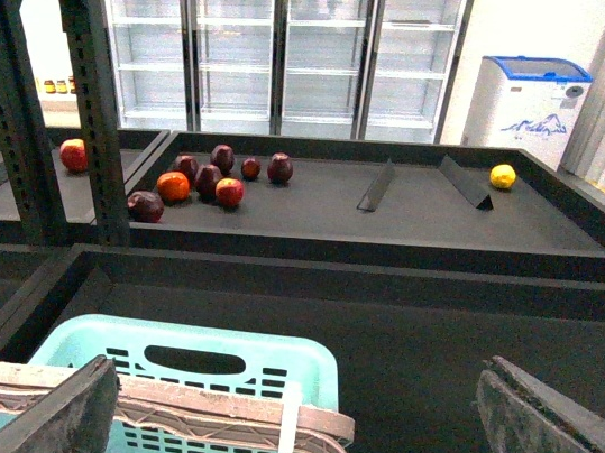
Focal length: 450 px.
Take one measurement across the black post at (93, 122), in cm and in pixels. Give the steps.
Real size: about 5.6 cm
Edges: (80, 125), (116, 119)
Size in the image = sqrt((116 - 80)^2 + (125 - 119)^2) = 36 px
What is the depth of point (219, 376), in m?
0.456
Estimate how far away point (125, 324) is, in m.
0.454
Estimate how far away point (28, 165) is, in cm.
77.4
